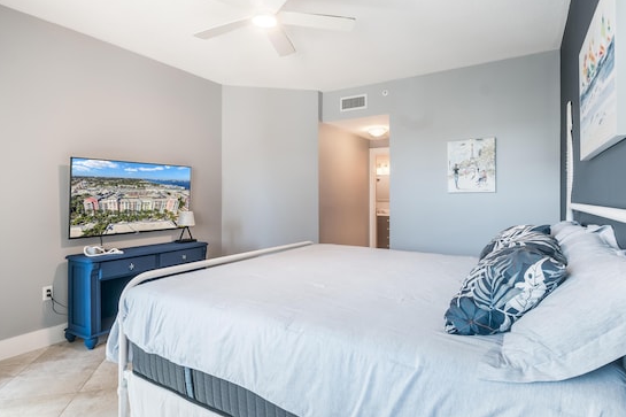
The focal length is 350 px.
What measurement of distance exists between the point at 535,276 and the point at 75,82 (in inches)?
143

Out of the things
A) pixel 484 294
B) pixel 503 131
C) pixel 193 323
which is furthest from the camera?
pixel 503 131

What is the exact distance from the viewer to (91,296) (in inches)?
109

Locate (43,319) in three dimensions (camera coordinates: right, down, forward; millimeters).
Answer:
(-2198, 912, 2872)

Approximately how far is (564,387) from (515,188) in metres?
3.07

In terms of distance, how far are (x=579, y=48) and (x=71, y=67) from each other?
3.82m

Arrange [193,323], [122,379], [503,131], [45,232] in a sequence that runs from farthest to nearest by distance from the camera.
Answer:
[503,131] > [45,232] > [122,379] > [193,323]

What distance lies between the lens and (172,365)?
1542 mm

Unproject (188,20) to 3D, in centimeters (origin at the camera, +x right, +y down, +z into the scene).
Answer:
(-99, -151, 283)

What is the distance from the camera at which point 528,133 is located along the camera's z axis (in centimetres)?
335

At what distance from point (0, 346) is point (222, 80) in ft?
10.9

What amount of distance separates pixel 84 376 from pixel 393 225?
318 cm

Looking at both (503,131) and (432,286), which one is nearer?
(432,286)

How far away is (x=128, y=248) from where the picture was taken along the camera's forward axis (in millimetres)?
3316

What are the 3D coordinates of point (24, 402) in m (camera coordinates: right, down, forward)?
(-1.69, 1.14, 2.06)

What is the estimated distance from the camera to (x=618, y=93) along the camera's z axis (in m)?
1.17

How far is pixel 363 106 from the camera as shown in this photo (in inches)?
169

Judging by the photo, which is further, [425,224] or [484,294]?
[425,224]

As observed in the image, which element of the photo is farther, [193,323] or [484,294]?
[193,323]

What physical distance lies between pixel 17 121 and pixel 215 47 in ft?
5.61

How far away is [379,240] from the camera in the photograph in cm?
623

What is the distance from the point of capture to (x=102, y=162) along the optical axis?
10.1ft

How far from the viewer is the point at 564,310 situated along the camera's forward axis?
815 mm
